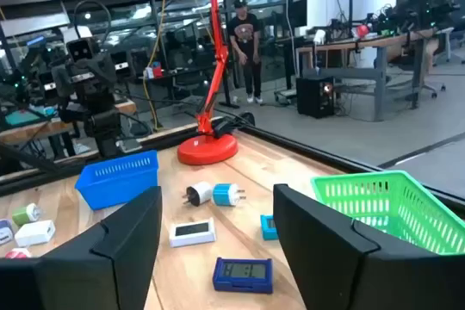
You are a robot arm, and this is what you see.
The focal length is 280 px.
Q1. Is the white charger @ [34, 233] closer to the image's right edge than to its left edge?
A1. no

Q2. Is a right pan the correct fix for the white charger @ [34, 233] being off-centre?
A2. no

